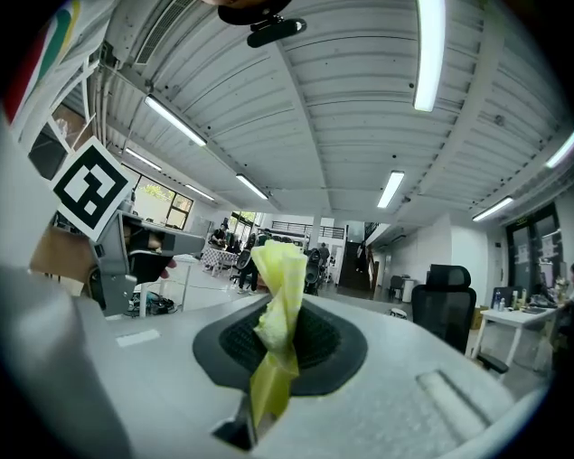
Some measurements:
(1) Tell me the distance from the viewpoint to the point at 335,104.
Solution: 123.1 centimetres
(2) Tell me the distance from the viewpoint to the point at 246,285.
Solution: 359.2 centimetres
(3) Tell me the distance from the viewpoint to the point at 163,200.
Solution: 407.7 centimetres
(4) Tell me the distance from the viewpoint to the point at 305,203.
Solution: 429.4 centimetres
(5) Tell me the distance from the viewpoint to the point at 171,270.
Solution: 265.9 centimetres
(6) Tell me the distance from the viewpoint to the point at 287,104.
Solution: 136.4 centimetres
